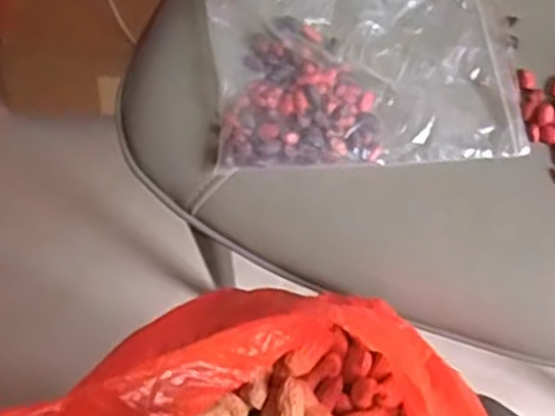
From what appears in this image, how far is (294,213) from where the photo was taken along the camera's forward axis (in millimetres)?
488

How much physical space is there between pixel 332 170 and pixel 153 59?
0.443ft

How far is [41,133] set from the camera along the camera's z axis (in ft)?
3.190

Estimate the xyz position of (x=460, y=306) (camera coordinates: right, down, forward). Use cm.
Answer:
(10.9, 5.8, 47.5)

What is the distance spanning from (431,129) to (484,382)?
0.443m

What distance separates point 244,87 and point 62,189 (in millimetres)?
530

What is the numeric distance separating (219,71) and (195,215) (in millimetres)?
88

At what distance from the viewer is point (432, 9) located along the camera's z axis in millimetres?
514

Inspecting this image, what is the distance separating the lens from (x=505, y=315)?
46.6 centimetres

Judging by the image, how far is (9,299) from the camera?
98.5cm

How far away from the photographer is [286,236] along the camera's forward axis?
0.493 meters

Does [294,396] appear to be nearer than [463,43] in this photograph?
Yes

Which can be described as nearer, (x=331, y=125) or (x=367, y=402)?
(x=367, y=402)

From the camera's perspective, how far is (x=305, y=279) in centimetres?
50.3

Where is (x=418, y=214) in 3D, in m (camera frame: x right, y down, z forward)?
(0.084, 0.004, 0.478)

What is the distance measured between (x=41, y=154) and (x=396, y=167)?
23.61 inches

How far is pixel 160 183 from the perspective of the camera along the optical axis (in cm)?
50.1

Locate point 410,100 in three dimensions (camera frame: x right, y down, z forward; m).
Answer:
(0.081, -0.065, 0.486)

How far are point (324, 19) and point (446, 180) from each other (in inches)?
5.13

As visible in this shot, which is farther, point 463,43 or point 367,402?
point 463,43

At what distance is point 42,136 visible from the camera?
0.972m
